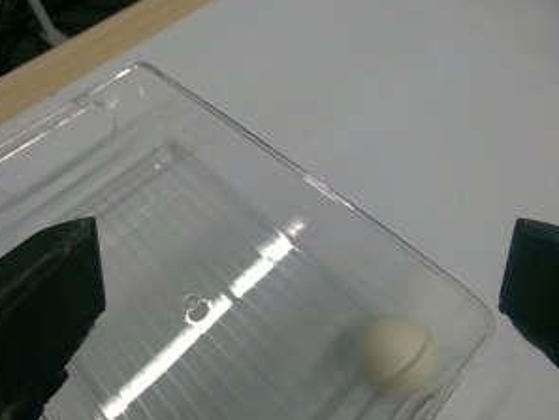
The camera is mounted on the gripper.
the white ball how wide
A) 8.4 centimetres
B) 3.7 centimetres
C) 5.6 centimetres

B

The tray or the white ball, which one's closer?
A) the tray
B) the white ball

B

